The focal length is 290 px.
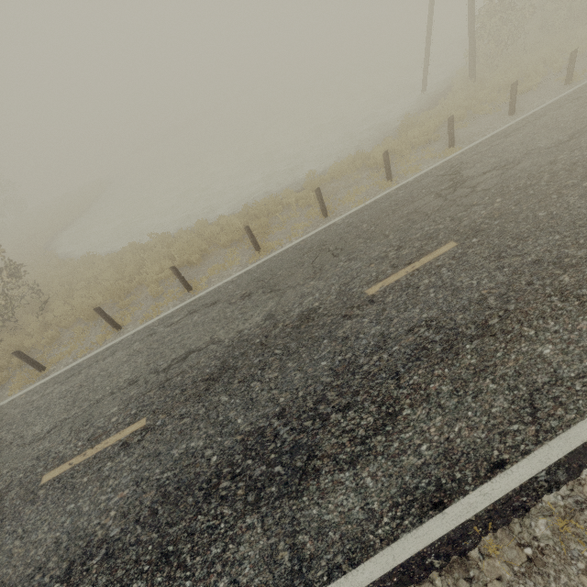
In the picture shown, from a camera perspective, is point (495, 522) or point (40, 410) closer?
point (495, 522)

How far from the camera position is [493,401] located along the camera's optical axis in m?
3.98

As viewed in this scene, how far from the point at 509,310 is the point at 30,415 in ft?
35.6

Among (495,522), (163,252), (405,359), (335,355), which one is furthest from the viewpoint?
(163,252)

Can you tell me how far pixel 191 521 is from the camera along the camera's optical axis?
13.8 ft

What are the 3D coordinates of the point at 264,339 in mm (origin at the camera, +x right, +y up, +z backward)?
(-619, -993, -6293)

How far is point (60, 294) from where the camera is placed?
12422 mm

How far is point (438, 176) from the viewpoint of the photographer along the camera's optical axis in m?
8.77

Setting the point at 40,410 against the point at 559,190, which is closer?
the point at 559,190

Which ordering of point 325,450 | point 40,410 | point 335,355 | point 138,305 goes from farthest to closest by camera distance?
1. point 138,305
2. point 40,410
3. point 335,355
4. point 325,450

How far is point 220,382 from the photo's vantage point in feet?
19.2

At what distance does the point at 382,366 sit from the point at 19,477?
7.53 meters

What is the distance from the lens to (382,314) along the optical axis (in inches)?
223

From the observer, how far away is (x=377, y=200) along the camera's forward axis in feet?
30.0

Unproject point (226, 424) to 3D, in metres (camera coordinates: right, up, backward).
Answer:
(-1.18, -2.29, -5.13)

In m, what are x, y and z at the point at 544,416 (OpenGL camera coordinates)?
(3.14, -1.55, -3.68)

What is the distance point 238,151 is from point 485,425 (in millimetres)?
26192

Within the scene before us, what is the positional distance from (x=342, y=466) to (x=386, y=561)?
1.05 m

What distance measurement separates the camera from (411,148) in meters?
11.5

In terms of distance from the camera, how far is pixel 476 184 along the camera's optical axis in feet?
25.2

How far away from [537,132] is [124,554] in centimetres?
1342

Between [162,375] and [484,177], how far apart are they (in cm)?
950

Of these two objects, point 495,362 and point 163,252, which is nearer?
point 495,362
